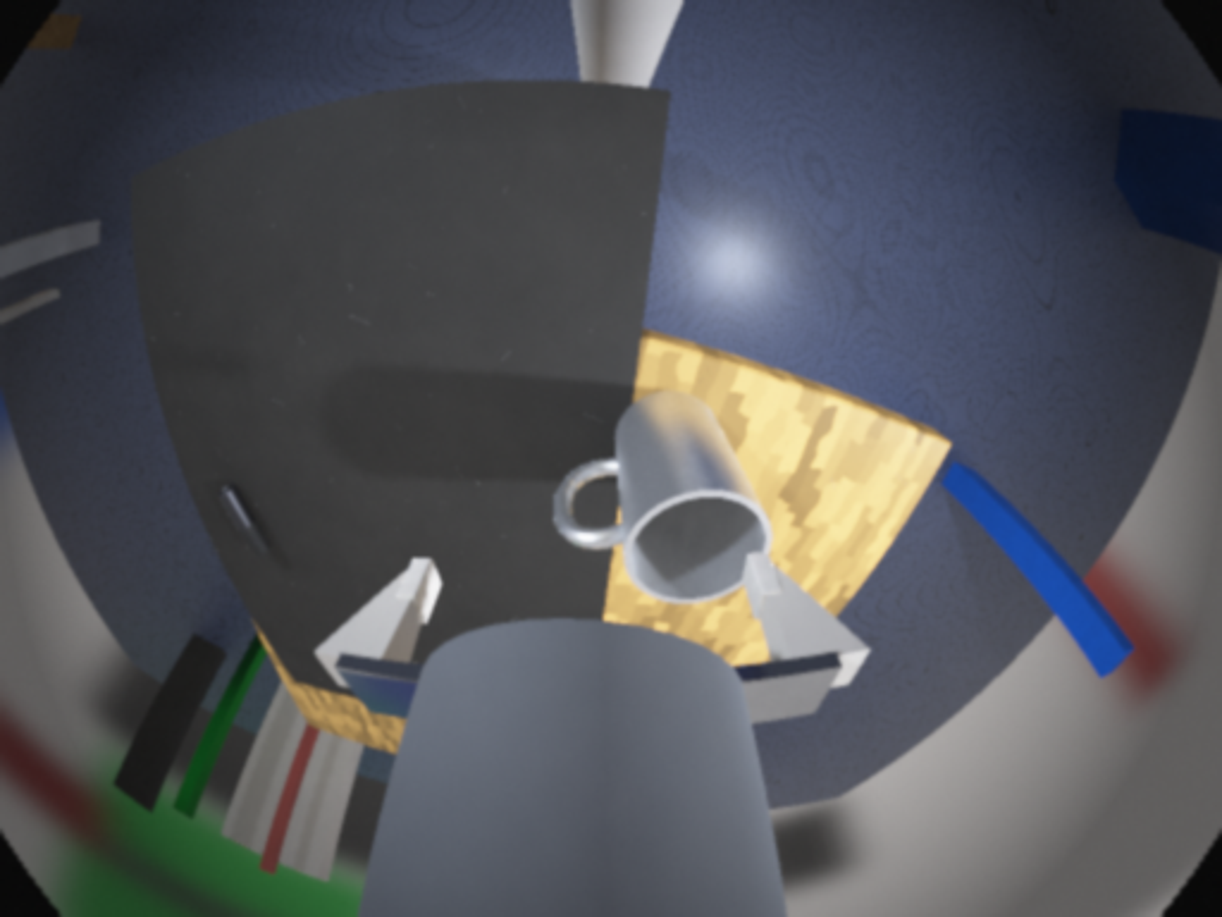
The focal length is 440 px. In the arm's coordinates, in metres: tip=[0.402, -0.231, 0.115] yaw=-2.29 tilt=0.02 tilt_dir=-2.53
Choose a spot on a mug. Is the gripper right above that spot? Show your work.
Mug: pixel (659, 476)
Going straight down, the gripper lands at: (591, 395)
Error right in the image ≈ 0.031 m
Error up in the image ≈ -0.003 m
Image right, in the arm's axes = (cos(yaw), sin(yaw)) = (cos(-2.29), sin(-2.29)) = (-0.659, -0.752)
Image up, in the arm's axes = (-sin(yaw), cos(yaw)) = (0.752, -0.659)
Move = error right × image right + error up × image up = 0.031 × (-0.659, -0.752) + (-0.003) × (0.752, -0.659) = (-0.023, -0.021) m
Goal = tip + move = (0.402, -0.231) + (-0.023, -0.021) = (0.379, -0.252) m
Length of the move = √((-0.023)² + (-0.021)²) = 0.031 m
Lined up (within 0.02 m)? 0.031 ≥ 0.02, so no
